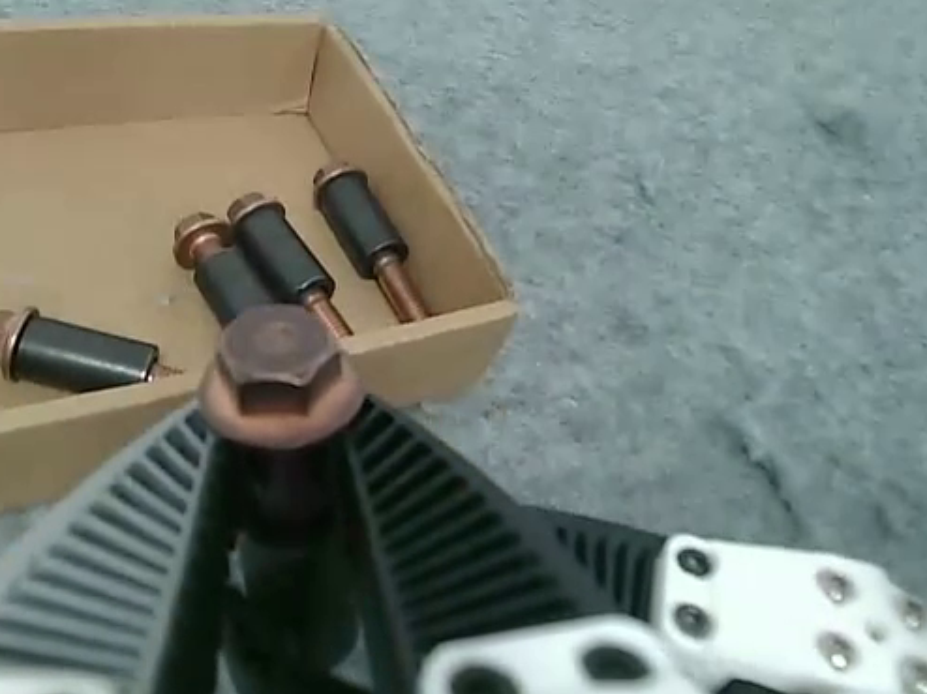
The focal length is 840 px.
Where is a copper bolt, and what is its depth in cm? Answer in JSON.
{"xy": [282, 391], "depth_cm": 10.3}
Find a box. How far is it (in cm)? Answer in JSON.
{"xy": [45, 149], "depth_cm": 29.8}
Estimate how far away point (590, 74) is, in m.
0.42
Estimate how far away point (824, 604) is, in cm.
11.6
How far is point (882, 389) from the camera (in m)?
0.30
